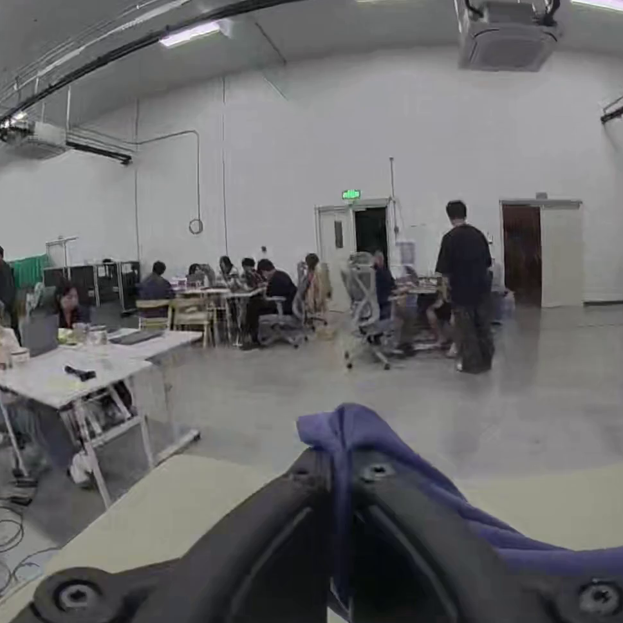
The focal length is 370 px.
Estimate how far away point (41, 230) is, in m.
8.47
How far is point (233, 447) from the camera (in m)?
2.20
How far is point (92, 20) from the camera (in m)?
3.80
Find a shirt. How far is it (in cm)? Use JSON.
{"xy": [464, 261], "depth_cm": 317.7}
